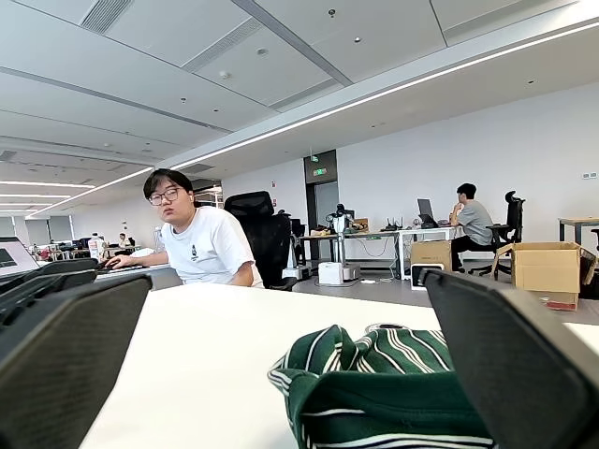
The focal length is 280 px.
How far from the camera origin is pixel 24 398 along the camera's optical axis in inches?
1.92

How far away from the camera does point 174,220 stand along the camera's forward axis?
46.19 inches

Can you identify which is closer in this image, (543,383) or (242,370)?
(543,383)

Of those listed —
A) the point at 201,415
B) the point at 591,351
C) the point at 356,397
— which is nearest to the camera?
the point at 591,351

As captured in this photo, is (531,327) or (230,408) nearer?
(531,327)

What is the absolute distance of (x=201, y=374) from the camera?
1.109 feet

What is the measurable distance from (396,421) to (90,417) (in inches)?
6.78

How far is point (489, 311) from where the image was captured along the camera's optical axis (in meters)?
0.065

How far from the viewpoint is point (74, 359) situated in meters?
0.059

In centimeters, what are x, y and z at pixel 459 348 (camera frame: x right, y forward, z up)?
(4.4, 7.7, -2.8)

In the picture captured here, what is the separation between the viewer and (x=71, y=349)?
0.058 metres

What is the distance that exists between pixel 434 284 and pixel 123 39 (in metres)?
3.300

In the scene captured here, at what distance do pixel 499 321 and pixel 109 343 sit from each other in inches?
3.59

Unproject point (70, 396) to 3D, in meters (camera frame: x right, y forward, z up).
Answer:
(-0.046, 0.058, -0.031)

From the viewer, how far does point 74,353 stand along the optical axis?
5.9cm

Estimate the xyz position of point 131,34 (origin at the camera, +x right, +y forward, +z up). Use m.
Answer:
(-1.383, 2.370, 1.778)

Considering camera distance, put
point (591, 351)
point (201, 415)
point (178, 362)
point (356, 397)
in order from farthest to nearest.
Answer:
point (178, 362) → point (201, 415) → point (356, 397) → point (591, 351)

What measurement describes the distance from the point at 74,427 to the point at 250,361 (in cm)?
31.9

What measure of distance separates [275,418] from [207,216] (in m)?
1.053

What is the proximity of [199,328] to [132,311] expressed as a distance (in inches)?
17.87

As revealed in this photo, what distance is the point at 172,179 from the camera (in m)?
1.150

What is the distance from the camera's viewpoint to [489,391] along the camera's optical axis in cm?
6.5
